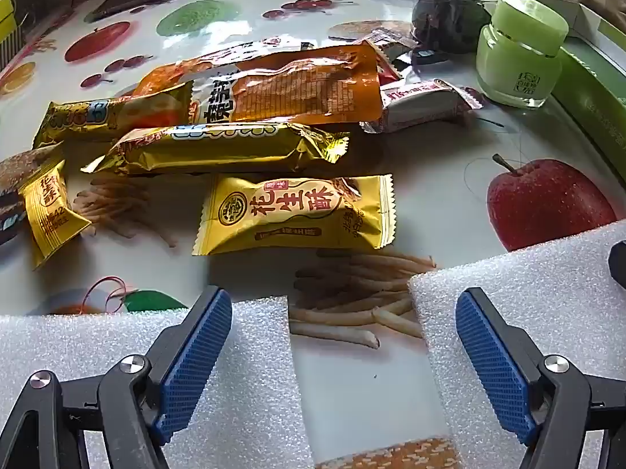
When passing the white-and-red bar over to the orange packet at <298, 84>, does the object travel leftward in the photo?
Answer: Yes.
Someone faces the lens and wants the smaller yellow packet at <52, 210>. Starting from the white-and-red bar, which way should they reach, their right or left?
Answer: Right.
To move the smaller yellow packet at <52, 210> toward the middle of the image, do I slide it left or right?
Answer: Right.
